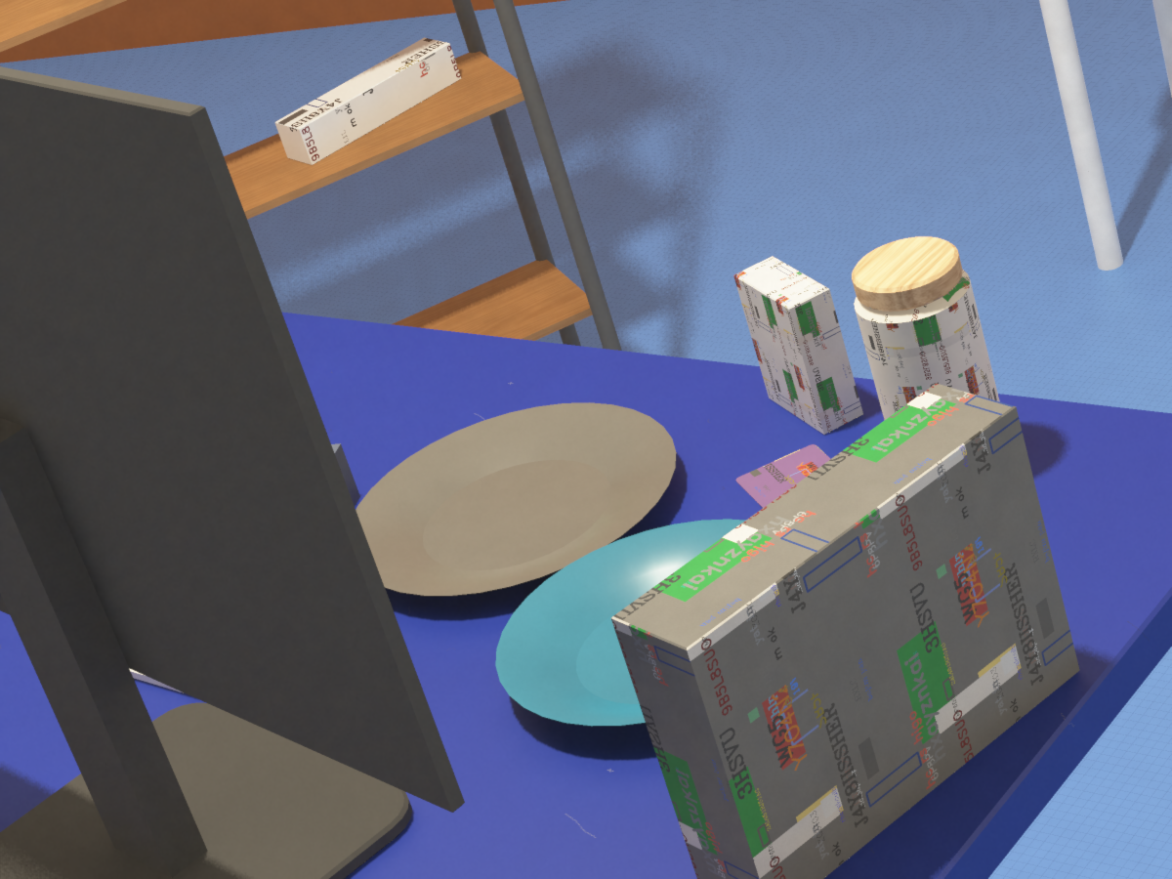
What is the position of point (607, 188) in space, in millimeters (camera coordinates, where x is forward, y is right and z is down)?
(3789, 28, -319)

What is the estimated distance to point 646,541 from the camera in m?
1.720

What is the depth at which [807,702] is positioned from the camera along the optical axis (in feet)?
4.615

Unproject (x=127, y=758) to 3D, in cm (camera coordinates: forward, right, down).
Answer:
(154.4, -23.8, 16.5)

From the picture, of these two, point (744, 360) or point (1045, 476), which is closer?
point (1045, 476)

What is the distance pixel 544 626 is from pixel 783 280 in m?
0.271

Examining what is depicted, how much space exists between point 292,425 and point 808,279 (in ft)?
1.953

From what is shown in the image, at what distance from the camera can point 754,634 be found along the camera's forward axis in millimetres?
1374

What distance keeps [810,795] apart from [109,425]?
14.77 inches

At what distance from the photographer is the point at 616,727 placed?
1602mm

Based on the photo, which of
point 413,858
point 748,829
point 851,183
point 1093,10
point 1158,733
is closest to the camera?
point 748,829

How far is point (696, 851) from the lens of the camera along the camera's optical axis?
57.08 inches

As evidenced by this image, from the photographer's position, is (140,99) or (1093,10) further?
(1093,10)

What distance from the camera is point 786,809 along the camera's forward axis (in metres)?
1.414

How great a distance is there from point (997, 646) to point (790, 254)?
2.030 metres

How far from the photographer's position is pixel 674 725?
1398 mm

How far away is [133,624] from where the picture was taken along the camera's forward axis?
150.2 cm

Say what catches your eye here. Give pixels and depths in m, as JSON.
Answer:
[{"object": "box", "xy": [851, 642], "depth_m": 1.416}]
